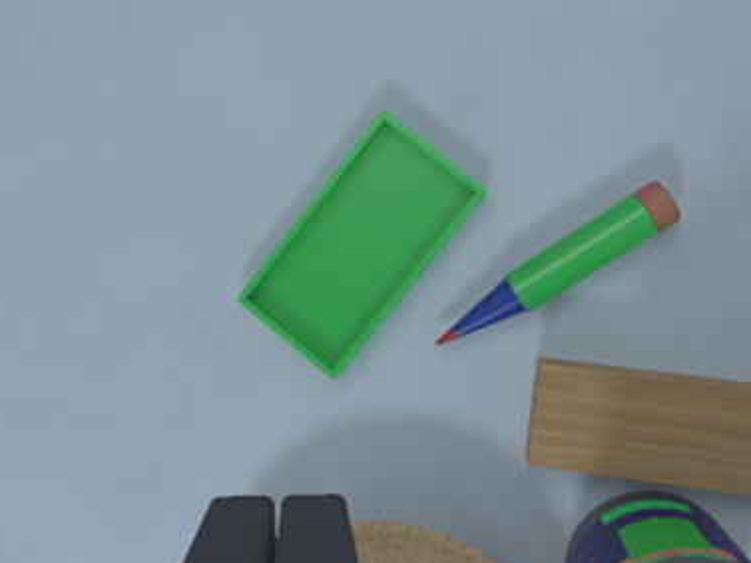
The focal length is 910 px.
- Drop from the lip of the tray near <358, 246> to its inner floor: 0.008 m
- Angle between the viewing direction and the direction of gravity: 7°
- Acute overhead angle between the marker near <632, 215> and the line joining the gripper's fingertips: 32°
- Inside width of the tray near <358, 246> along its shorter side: 0.045 m
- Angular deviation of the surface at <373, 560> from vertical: 54°
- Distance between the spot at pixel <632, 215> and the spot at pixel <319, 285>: 0.121 m
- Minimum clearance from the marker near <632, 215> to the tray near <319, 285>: 0.021 m
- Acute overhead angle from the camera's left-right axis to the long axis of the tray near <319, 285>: 51°
